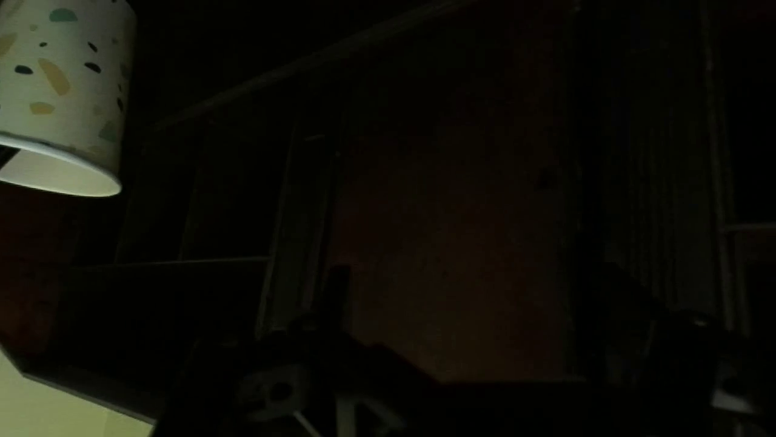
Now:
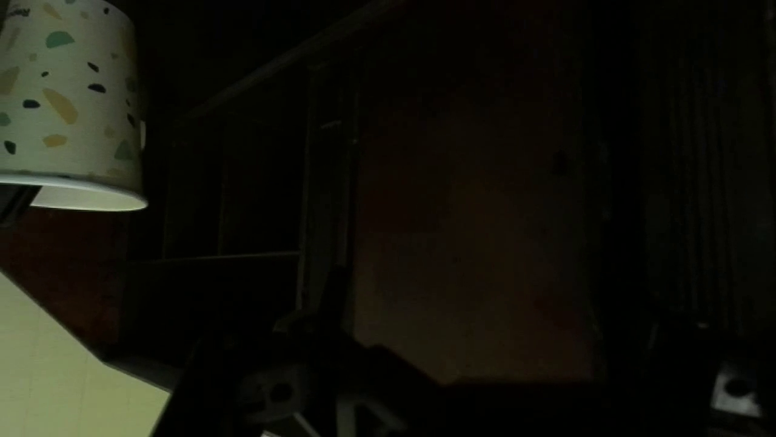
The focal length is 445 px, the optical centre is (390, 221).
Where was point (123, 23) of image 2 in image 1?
[128, 14]
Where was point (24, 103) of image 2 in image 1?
[16, 68]
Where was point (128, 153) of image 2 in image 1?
[112, 135]
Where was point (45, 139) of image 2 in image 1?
[31, 105]
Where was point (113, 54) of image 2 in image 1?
[113, 39]
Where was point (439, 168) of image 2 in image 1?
[419, 180]
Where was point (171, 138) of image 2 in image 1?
[145, 143]
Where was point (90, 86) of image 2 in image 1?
[86, 64]
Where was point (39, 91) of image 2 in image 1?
[34, 60]
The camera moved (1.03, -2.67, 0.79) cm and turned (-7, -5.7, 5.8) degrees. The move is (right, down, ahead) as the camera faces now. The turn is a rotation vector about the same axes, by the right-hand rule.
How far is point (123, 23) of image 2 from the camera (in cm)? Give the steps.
In image 1: (128, 14)
Lens distortion: small
With the camera's turn undone = (128, 14) rotated by (7, 5.7, -5.8) degrees = (149, -16)
Parallax in y = -16 - 23 = -39 px
Pixels from centre = -16 - 221 = -237 px
Depth = (focal length · move down - pixels from centre · move ahead) / parallax = (445 · (-2.67) - (-237) · 0.79) / (-39) = (-1188.15 - (-187.23)) / (-39) = -1000.92 / (-39) = 25.7 cm
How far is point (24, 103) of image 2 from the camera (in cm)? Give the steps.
In image 1: (16, 68)
Lens distortion: small
With the camera's turn undone = (16, 68) rotated by (7, 5.7, -5.8) degrees = (57, 55)
Parallax in y = 55 - 103 = -48 px
Pixels from centre = 55 - 221 = -166 px
Depth = (focal length · move down - pixels from centre · move ahead) / parallax = (445 · (-2.67) - (-166) · 0.79) / (-48) = (-1188.15 - (-131.14)) / (-48) = -1057.01 / (-48) = 22.0 cm
